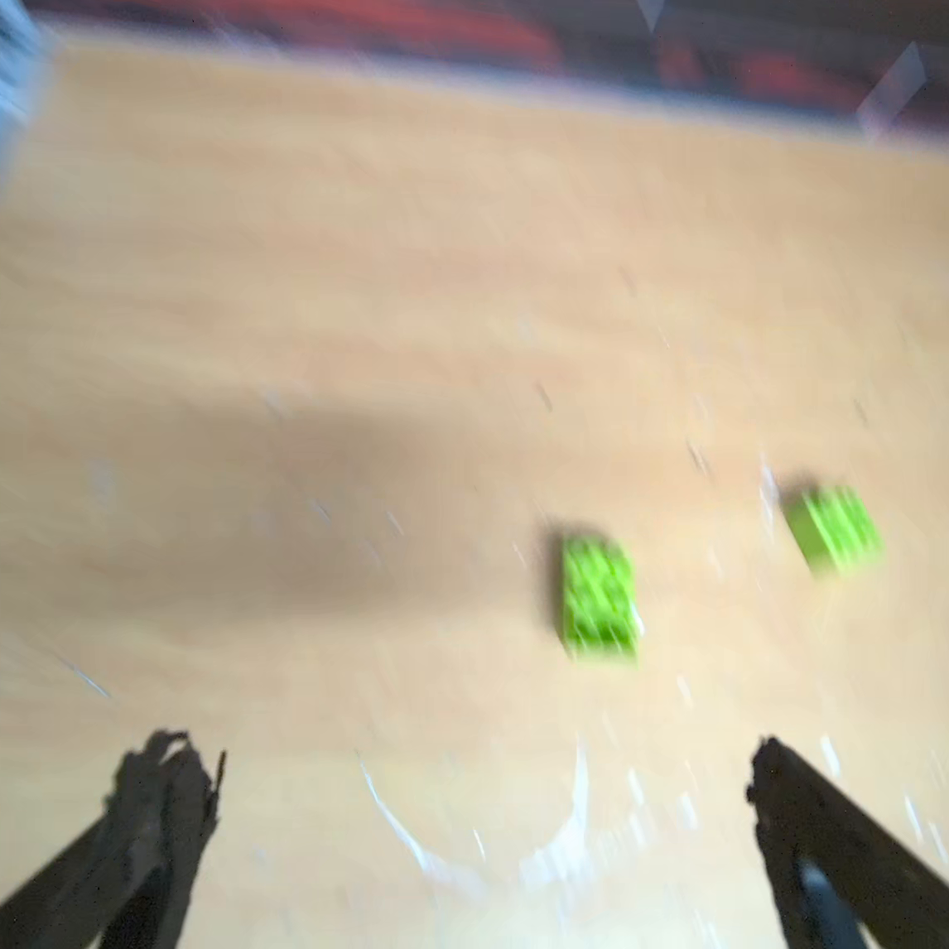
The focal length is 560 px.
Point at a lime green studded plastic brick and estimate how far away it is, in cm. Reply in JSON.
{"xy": [597, 570], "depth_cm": 27.1}
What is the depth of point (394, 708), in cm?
25.0
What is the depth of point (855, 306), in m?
0.39
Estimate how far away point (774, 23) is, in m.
0.39
